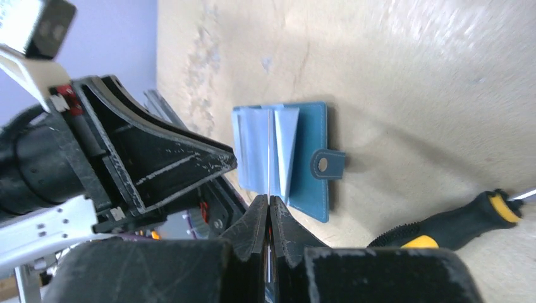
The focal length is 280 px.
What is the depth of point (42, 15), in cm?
16.2
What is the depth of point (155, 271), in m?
0.03
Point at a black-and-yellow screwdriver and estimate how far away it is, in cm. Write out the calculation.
Pixel: (445, 230)
Opposite edges: (449, 211), (463, 245)
Size in the image = sqrt((463 - 449)**2 + (245 - 211)**2) = 37 px
True size ~ 2.0 cm
Distance from the camera = focal length * true size / size in the image = 280 * 2.0 / 37 = 15.1 cm
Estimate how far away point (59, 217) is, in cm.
34.6
